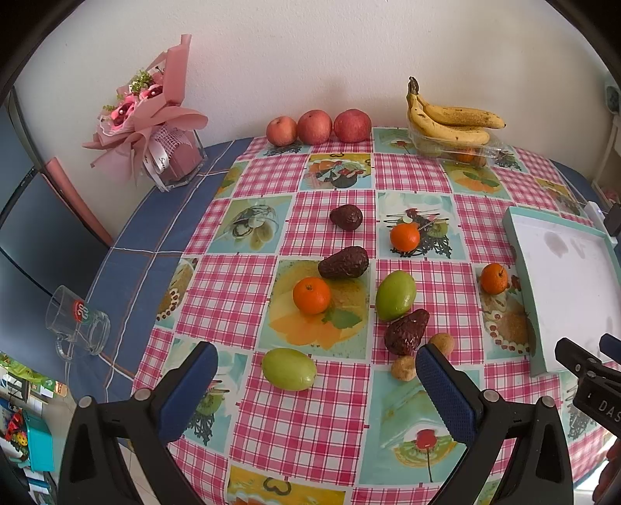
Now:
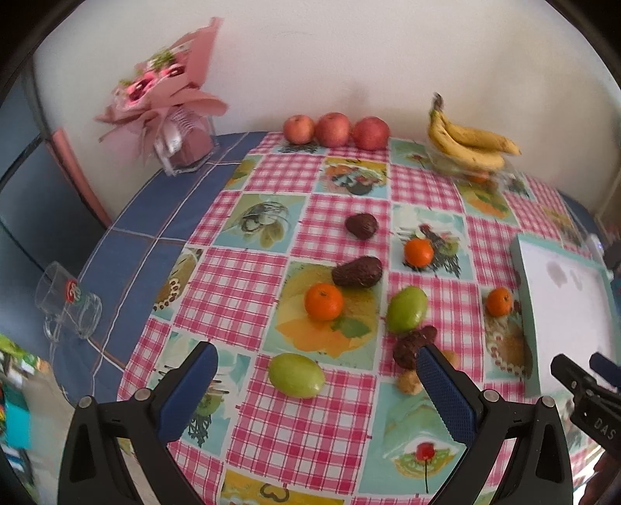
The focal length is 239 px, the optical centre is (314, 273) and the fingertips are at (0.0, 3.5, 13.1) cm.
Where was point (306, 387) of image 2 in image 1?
[298, 380]
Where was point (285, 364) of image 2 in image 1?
[276, 359]
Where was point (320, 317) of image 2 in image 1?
[309, 311]
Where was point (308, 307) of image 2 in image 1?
[297, 302]
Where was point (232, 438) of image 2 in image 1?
[234, 434]
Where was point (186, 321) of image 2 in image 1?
[186, 327]
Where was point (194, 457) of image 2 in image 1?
[201, 455]
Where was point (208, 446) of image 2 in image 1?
[213, 444]
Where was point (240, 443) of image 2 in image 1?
[242, 439]
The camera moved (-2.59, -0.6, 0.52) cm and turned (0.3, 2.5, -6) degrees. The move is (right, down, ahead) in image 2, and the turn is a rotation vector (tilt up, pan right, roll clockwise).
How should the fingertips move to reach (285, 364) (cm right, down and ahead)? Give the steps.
In image 1: (276, 359)
Lens distortion: small
Without the rotation = (276, 359) rotated by (-0.3, -2.5, 6) degrees = (256, 356)
Disparity in x = 256 - 285 = -29 px
Pixels from centre = 256 - 314 = -58 px
Depth = (focal length · move right - pixels from centre · move ahead) / disparity = (239 · (-2.59) - (-58) · 0.52) / (-29) = (-619.01 - (-30.16)) / (-29) = -588.85 / (-29) = 20.3 cm
Right of the camera ≈ -2.6 cm
Down from the camera ≈ 8.2 cm
From the fingertips = (right, down, depth) - fingertips = (-2.6, 8.2, 20.3) - (0.0, 3.5, 13.1) = (-2.6, 4.7, 7.2) cm
Is that point where the fingertips would close? no
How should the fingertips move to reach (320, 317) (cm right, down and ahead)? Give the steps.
In image 1: (309, 311)
Lens distortion: small
Without the rotation = (309, 311) rotated by (-0.3, -2.5, 6) degrees = (295, 311)
Disparity in x = 295 - 320 = -25 px
Pixels from centre = 295 - 314 = -19 px
Depth = (focal length · move right - pixels from centre · move ahead) / disparity = (239 · (-2.59) - (-19) · 0.52) / (-25) = (-619.01 - (-9.88)) / (-25) = -609.13 / (-25) = 24.4 cm
Right of the camera = (x - centre x) · depth / focal length = (320 - 314) · 24.4 / 239 = 0.6 cm
Down from the camera = (y - centre y) · depth / focal length = (317 - 273) · 24.4 / 239 = 4.5 cm
From the fingertips = (right, down, depth) - fingertips = (0.6, 4.5, 24.4) - (0.0, 3.5, 13.1) = (0.6, 1.0, 11.3) cm
Is that point where the fingertips would close? no
